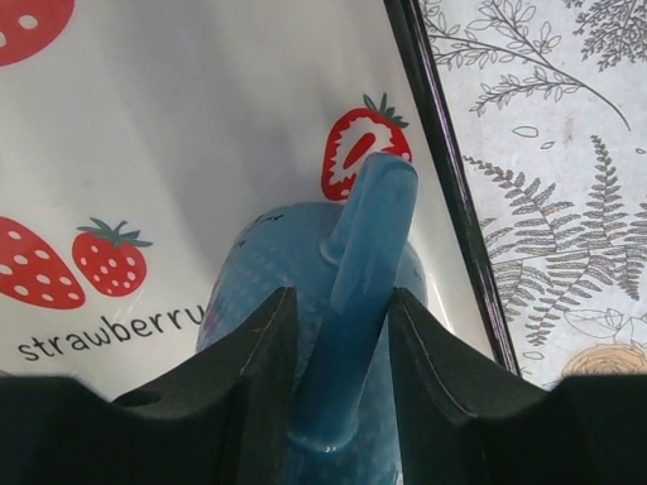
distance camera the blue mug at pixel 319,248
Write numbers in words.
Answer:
Sixteen centimetres.
